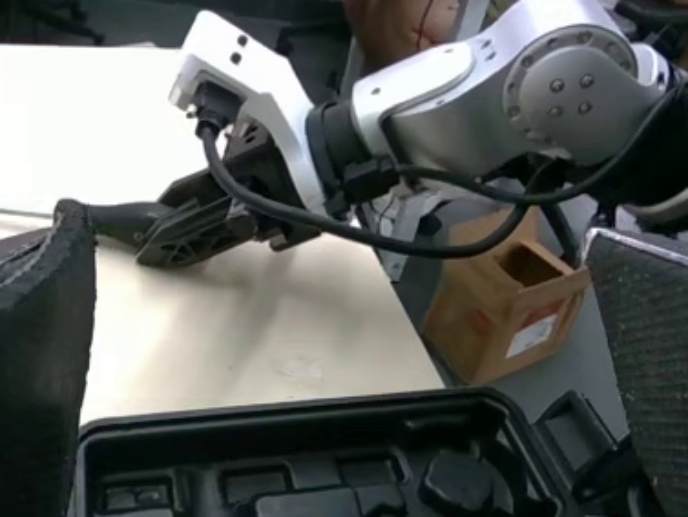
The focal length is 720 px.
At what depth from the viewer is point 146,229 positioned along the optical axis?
413mm

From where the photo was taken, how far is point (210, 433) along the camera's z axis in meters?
0.297

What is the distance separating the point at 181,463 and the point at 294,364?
0.092 m

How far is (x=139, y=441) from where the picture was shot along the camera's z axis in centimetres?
28.5

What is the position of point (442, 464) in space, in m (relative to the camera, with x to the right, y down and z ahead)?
(0.042, 0.089, 0.307)

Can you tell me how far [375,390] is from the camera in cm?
36.0

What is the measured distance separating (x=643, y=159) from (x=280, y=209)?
0.171m

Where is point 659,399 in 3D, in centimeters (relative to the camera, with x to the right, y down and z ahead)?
(3.7, 1.7, 8.6)

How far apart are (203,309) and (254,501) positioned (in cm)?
14.7

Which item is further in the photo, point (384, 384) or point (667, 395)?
point (384, 384)

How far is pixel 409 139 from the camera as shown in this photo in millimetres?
347

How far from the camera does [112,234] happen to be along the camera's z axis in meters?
0.431

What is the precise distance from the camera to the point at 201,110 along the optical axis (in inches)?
13.63

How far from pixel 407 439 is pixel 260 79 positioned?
18.2 centimetres

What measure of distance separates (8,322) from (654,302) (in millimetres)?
72

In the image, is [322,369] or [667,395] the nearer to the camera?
[667,395]

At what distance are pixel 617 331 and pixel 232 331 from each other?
303 mm

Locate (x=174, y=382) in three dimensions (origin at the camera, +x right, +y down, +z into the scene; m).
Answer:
(-0.083, 0.061, 0.342)

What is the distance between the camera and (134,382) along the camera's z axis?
0.337 metres

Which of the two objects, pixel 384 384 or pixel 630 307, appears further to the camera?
pixel 384 384

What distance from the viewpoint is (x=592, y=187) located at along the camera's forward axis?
354 millimetres
